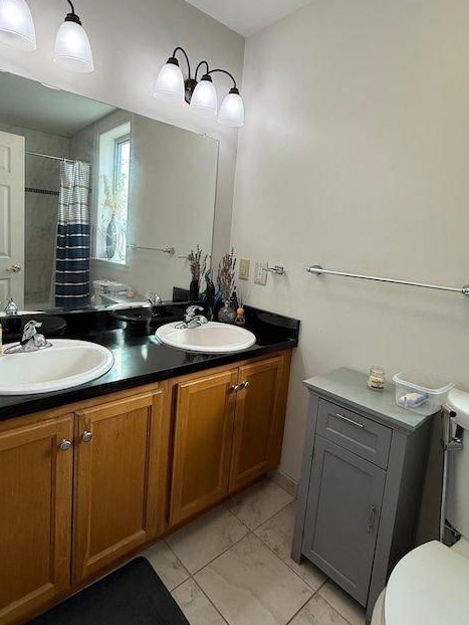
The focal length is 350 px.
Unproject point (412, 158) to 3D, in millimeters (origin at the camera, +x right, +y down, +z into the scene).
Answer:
(694, -611, 1360)

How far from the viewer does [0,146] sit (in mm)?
1246

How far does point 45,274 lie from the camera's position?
1450mm

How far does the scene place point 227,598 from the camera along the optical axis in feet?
4.58

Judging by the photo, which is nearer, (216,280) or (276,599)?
(276,599)

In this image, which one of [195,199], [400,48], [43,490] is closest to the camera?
[43,490]

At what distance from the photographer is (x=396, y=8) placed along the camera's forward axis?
1.34 m

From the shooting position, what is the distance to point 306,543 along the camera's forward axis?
1516 mm

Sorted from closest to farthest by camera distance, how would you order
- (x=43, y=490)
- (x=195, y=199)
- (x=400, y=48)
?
(x=43, y=490), (x=400, y=48), (x=195, y=199)

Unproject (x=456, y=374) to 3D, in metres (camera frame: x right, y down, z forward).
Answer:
(0.81, 0.22, 1.33)

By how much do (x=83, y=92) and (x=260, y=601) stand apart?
216cm

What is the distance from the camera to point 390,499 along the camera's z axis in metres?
1.24

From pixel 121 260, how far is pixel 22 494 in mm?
1019

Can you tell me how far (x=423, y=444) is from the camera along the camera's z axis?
1.34 metres

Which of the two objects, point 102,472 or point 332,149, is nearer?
point 102,472

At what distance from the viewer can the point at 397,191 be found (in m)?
1.42

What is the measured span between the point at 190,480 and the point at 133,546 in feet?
0.99

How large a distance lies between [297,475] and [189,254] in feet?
4.37

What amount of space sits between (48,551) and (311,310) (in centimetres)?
139

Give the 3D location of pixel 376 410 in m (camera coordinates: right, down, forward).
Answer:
(0.48, 0.33, 1.25)

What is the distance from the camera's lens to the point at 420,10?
4.22ft

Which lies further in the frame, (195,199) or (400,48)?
(195,199)

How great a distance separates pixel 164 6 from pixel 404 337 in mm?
1879
